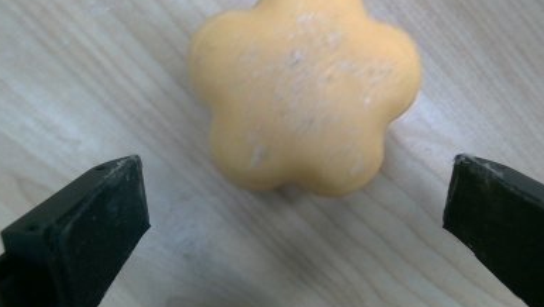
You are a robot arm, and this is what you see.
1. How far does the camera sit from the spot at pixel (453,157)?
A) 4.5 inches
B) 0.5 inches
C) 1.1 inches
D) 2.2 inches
A
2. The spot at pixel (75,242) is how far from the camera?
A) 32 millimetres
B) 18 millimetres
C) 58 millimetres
C
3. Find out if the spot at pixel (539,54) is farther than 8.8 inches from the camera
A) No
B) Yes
A
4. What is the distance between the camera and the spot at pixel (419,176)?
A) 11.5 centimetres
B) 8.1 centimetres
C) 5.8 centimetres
A
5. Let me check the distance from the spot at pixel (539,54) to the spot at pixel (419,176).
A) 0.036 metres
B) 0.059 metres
B
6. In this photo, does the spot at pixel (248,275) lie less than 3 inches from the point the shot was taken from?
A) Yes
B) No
B
